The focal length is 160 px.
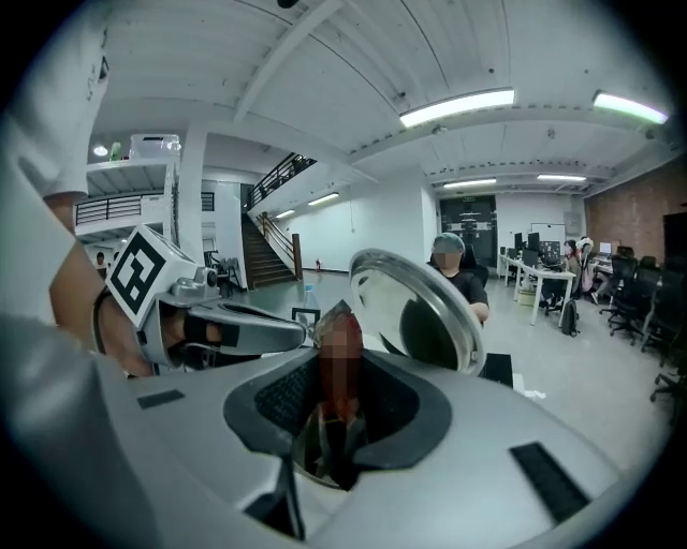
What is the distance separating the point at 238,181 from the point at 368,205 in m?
5.66

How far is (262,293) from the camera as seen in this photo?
128.46 inches

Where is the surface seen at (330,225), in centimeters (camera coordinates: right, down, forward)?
(-34.6, -144.3, 495.9)

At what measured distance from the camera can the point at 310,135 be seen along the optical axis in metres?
2.06

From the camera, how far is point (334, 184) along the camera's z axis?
4.20 metres

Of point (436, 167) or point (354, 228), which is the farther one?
point (354, 228)

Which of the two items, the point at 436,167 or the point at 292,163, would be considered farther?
the point at 292,163

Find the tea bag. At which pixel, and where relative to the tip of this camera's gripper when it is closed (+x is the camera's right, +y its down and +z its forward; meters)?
[337, 365], offset (0.005, 0.006, -0.013)

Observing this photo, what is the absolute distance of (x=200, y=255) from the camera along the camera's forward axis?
1.23 metres

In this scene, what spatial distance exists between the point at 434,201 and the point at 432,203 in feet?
1.29

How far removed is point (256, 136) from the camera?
1.54 m

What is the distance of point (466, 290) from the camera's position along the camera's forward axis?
32.17 inches

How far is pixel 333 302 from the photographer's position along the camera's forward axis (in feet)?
10.23

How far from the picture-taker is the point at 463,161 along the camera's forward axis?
8.485 ft

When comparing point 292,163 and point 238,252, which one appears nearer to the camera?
point 238,252

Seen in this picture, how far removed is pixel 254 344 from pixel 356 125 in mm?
2835

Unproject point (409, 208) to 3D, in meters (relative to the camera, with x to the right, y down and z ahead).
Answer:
(1.527, -1.414, 3.332)

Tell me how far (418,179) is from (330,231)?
2.89 m
